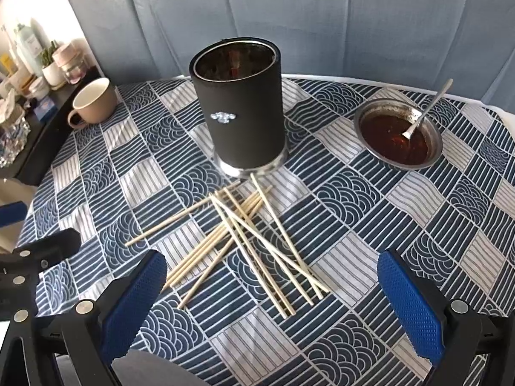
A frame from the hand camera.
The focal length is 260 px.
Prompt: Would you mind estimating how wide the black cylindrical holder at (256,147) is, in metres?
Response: Best guess: 0.095 metres.

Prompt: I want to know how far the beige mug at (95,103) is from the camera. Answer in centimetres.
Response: The camera is 42.9 centimetres from the beige mug at (95,103).

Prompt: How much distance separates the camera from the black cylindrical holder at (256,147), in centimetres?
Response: It's roughly 33.3 centimetres from the lens.

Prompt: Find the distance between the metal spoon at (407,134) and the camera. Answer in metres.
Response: Its depth is about 0.372 metres.

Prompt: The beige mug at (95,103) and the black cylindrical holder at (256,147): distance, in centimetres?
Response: Straight line: 36.6 centimetres.

